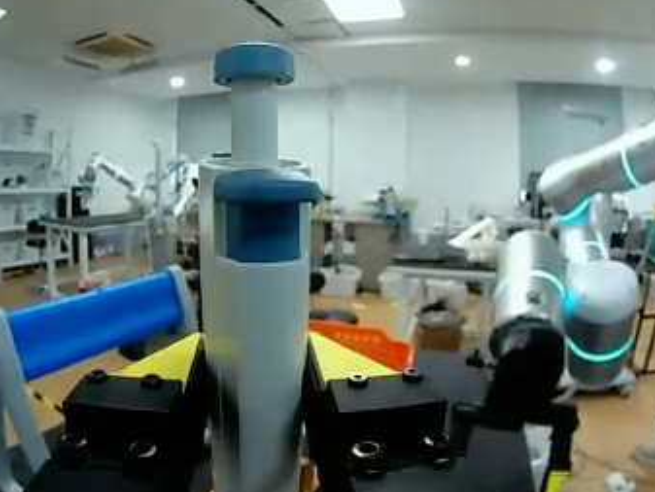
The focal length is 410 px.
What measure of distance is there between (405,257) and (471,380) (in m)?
1.303

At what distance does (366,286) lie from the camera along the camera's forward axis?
4203 mm

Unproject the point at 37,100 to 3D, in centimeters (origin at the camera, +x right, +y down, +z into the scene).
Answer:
(-349.6, -170.6, 389.0)

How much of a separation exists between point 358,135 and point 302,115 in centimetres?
89.5

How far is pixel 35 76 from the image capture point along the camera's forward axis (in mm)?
3803

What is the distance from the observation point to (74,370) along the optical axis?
6.728 feet

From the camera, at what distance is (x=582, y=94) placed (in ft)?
15.276

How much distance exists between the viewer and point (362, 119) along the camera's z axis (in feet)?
17.627

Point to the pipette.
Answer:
[257,339]

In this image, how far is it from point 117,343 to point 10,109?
4.924m

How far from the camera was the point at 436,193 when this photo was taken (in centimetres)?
535.5

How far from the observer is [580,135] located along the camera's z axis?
4761 mm

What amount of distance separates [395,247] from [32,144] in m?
4.298

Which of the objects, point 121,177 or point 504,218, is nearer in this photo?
point 121,177

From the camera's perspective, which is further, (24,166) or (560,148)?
(560,148)

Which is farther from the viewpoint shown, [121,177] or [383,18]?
[383,18]

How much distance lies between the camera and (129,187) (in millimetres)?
2828

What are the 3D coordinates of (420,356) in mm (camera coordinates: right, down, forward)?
(224, 262, 936)
